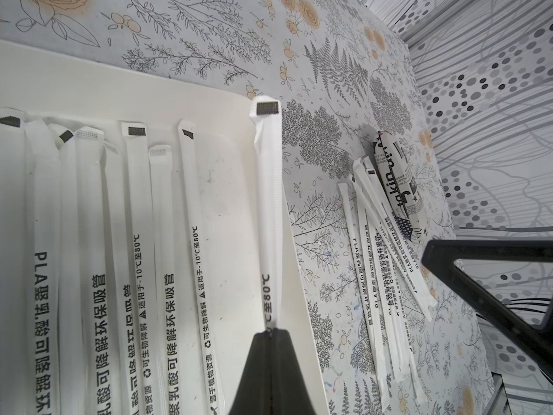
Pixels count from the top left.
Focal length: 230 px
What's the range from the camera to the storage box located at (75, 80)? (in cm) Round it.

12

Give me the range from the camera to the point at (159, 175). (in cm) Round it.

16

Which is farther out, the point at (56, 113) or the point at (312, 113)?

point at (312, 113)

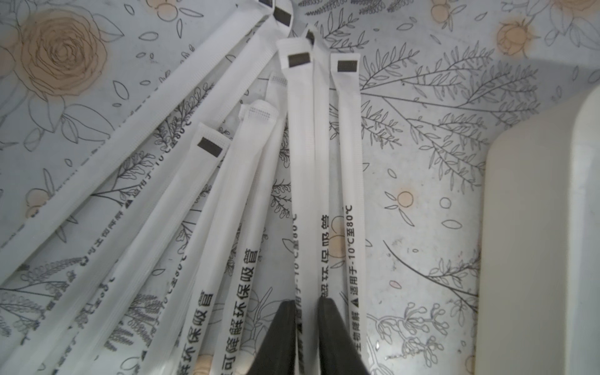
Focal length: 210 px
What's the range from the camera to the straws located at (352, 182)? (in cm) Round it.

10

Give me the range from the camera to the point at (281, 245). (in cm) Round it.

10

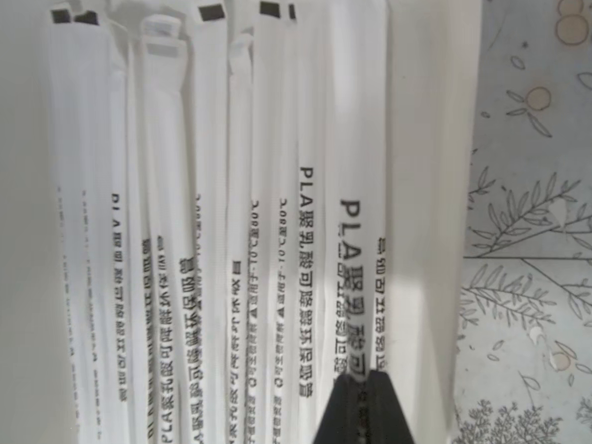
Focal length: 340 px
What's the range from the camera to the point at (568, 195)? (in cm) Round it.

11

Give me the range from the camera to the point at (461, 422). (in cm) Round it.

14

